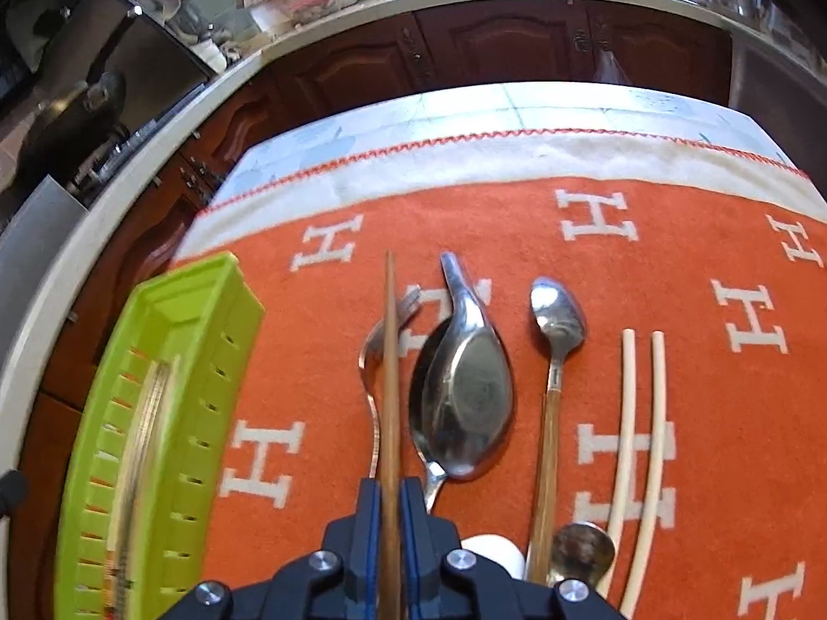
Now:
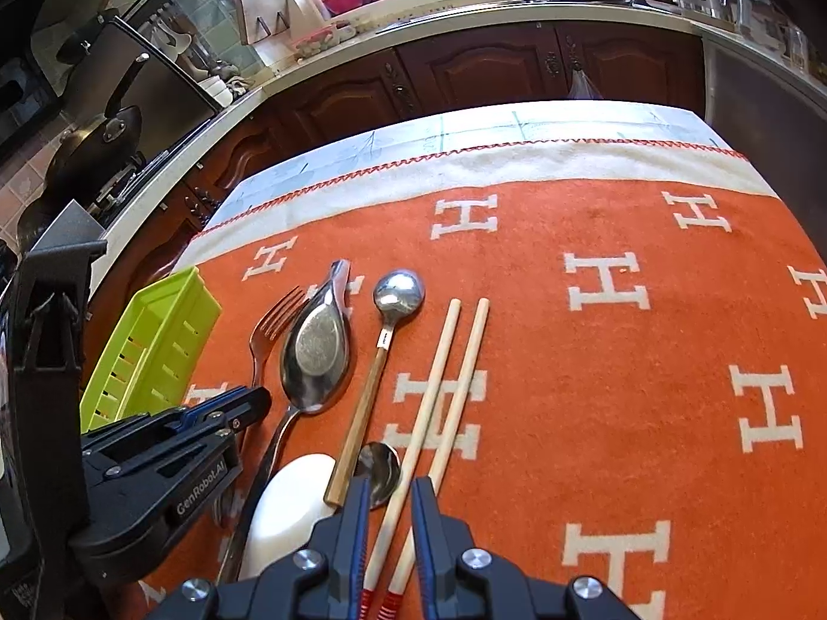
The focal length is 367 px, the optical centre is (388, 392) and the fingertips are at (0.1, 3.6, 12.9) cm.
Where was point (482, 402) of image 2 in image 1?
[674, 461]
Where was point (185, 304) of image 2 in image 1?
[223, 305]
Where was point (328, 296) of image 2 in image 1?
[476, 311]
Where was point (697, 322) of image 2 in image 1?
[820, 369]
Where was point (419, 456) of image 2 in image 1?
[623, 530]
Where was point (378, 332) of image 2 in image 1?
[541, 367]
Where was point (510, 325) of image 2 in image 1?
[685, 365]
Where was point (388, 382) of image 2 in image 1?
[565, 436]
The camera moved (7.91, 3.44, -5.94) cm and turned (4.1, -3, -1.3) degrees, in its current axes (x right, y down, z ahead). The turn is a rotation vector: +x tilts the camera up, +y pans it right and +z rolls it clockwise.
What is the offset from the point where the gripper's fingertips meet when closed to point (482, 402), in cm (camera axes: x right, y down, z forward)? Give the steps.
Same point in image 1: (674, 461)
Lens distortion: too large to triangulate
Depth ~ 16.5 cm
Right of the camera = (x - centre x) * depth / focal length = (482 - 388) * 16.5 / 367 = 4.2 cm
Down from the camera = (y - centre y) * depth / focal length = (402 - 392) * 16.5 / 367 = 0.4 cm
From the fingertips = (right, down, depth) - fingertips = (4.2, 0.4, 16.5) - (0.1, 3.6, 12.9) = (4.1, -3.2, 3.6) cm
Between the fingers? no
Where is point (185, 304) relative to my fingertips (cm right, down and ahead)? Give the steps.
Same point in image 1: (223, 305)
Lens distortion: too large to triangulate
Depth ~ 25.2 cm
Right of the camera ~ -16.0 cm
Down from the camera ~ -7.0 cm
From the fingertips = (right, down, depth) - fingertips = (-16.0, -7.0, 25.2) - (0.1, 3.6, 12.9) = (-16.1, -10.6, 12.3) cm
Between the fingers? no
